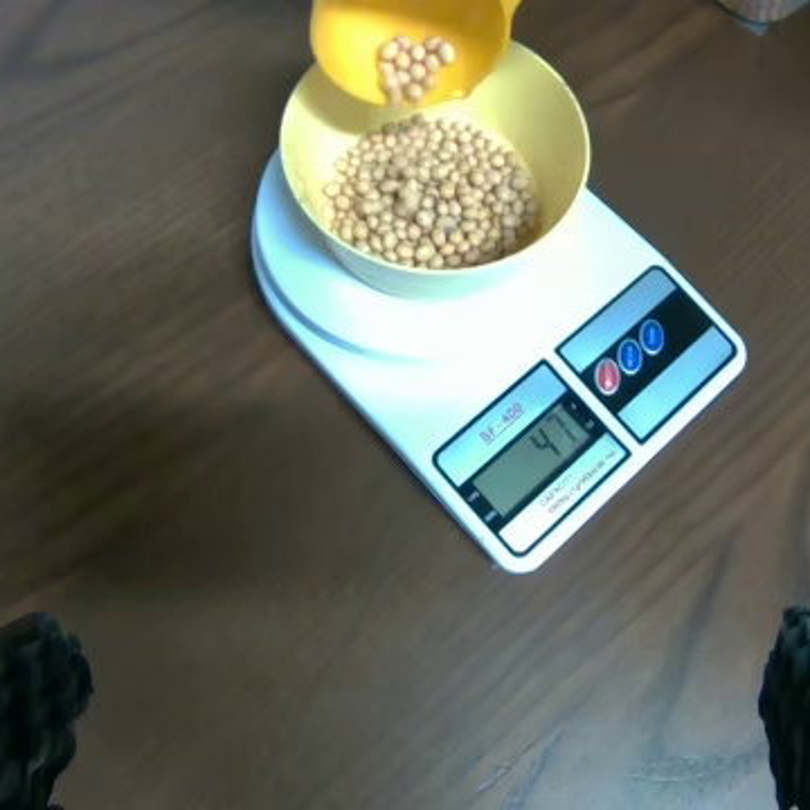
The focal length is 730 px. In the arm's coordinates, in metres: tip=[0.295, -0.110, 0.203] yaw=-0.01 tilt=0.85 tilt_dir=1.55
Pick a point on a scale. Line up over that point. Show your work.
Scale: at (527, 385)
Spot straight below the gripper: (418, 691)
Error right in the picture ~ 0.044 m
Error up in the picture ~ 0.121 m
Picture right, in the arm's axes = (cos(yaw), sin(yaw)) = (cos(-0.01), sin(-0.01)) = (1.000, -0.010)
Picture up, in the arm's axes = (-sin(yaw), cos(yaw)) = (0.010, 1.000)
Move = error right * picture right + error up * picture up = 0.044 * (1.000, -0.010) + 0.121 * (0.010, 1.000) = (0.045, 0.121) m
New position = tip + move = (0.295, -0.110) + (0.045, 0.121) = (0.340, 0.011) m
Distance to move = sqrt(0.045**2 + 0.121**2) = 0.129 m
Lined up before moving (within 0.02 m)? 0.129 >= 0.02, so no
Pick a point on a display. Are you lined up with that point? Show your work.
Display: at (523, 469)
Spot straight below the gripper: (418, 691)
Error right in the picture ~ 0.041 m
Error up in the picture ~ 0.086 m
Picture right, in the arm's axes = (cos(yaw), sin(yaw)) = (cos(-0.01), sin(-0.01)) = (1.000, -0.010)
Picture up, in the arm's axes = (-sin(yaw), cos(yaw)) = (0.010, 1.000)
Move = error right * picture right + error up * picture up = 0.041 * (1.000, -0.010) + 0.086 * (0.010, 1.000) = (0.042, 0.086) m
New position = tip + move = (0.295, -0.110) + (0.042, 0.086) = (0.337, -0.024) m
Distance to move = sqrt(0.042**2 + 0.086**2) = 0.096 m
Lined up (within 0.02 m)? 0.096 >= 0.02, so no
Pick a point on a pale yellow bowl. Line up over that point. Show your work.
Pale yellow bowl: at (523, 104)
Spot straight below the gripper: (418, 691)
Error right in the picture ~ 0.039 m
Error up in the picture ~ 0.230 m
Picture right, in the arm's axes = (cos(yaw), sin(yaw)) = (cos(-0.01), sin(-0.01)) = (1.000, -0.010)
Picture up, in the arm's axes = (-sin(yaw), cos(yaw)) = (0.010, 1.000)
Move = error right * picture right + error up * picture up = 0.039 * (1.000, -0.010) + 0.230 * (0.010, 1.000) = (0.041, 0.230) m
New position = tip + move = (0.295, -0.110) + (0.041, 0.230) = (0.336, 0.120) m
Distance to move = sqrt(0.041**2 + 0.230**2) = 0.234 m
Lined up before moving (within 0.02 m)? 0.234 >= 0.02, so no
